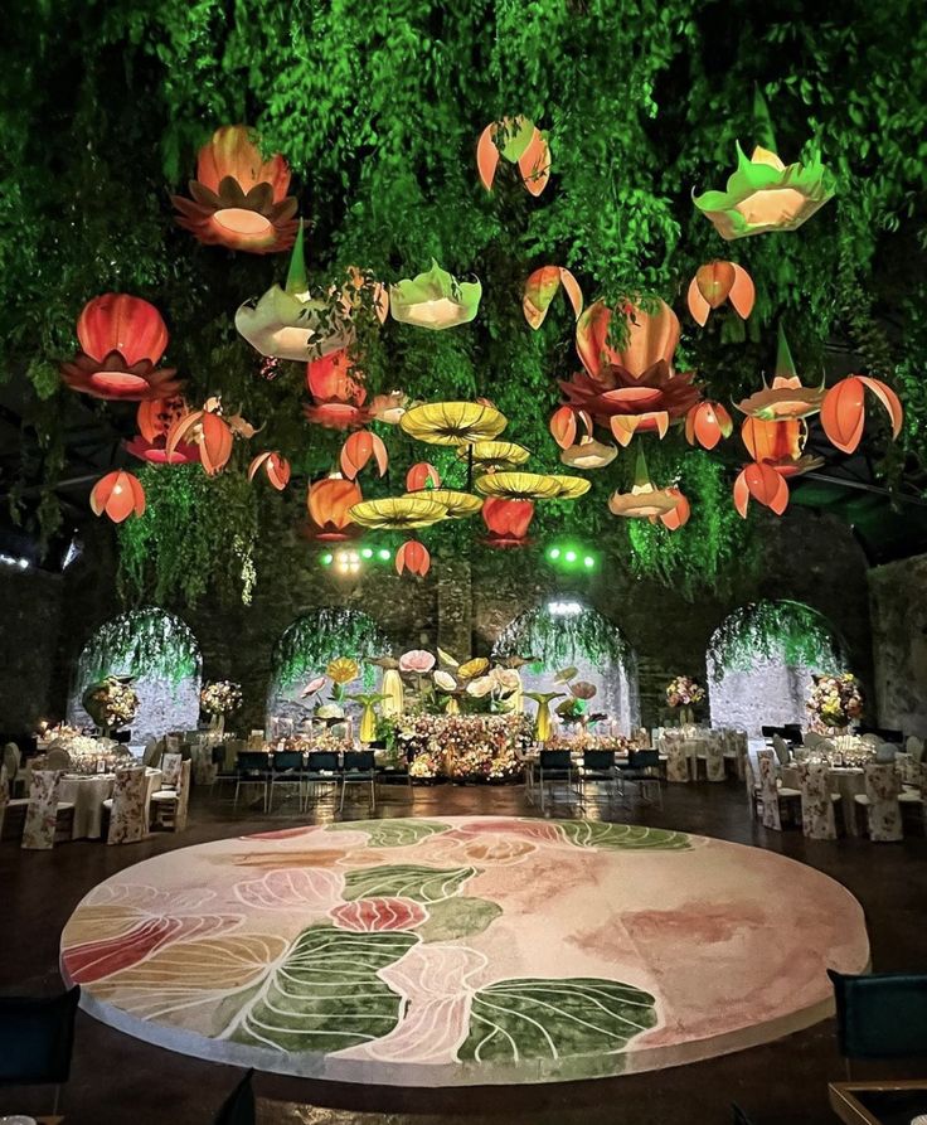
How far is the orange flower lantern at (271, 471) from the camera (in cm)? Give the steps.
Endpoints: (250, 463), (290, 478)
Actual size ≈ 30.5 cm
Size in pixels = √((290 − 250)² + (478 − 463)²) = 43 px
Focal length ≈ 760 px
Distance from the camera = focal length × actual size / size in pixels = 760 × 30.5 / 43 = 539.1 cm
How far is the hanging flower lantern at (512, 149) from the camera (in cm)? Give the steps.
Endpoints: (530, 120), (530, 195)
Actual size ≈ 28.4 cm
Size in pixels = 195 − 120 = 75 px
Distance from the camera = focal length × actual size / size in pixels = 760 × 28.4 / 75 = 287.8 cm
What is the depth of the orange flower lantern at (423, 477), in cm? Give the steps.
Endpoints: (405, 479), (440, 479)
Actual size ≈ 29.4 cm
Size in pixels = 440 − 405 = 35 px
Distance from the camera = focal length × actual size / size in pixels = 760 × 29.4 / 35 = 638.4 cm
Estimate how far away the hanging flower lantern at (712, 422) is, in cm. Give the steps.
Endpoints: (708, 401), (708, 450)
Actual size ≈ 29.0 cm
Size in pixels = 450 − 401 = 49 px
Distance from the camera = focal length × actual size / size in pixels = 760 × 29.0 / 49 = 449.8 cm
